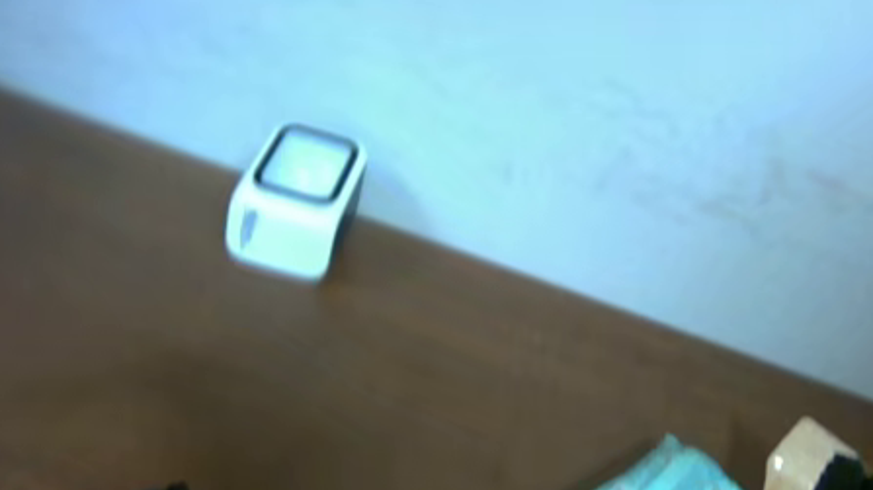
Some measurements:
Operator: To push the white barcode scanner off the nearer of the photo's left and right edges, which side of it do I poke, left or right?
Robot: Right.
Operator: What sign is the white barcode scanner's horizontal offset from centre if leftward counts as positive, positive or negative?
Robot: Positive.
